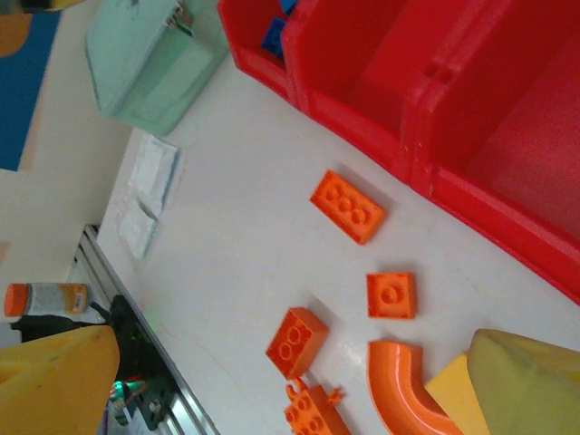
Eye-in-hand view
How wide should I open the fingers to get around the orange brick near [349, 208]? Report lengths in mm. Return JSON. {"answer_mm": 31}
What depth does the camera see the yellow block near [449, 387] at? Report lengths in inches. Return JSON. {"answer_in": 7.7}
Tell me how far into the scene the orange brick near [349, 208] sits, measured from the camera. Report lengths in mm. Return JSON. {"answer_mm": 278}
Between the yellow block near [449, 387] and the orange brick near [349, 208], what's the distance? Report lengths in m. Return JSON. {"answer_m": 0.137}
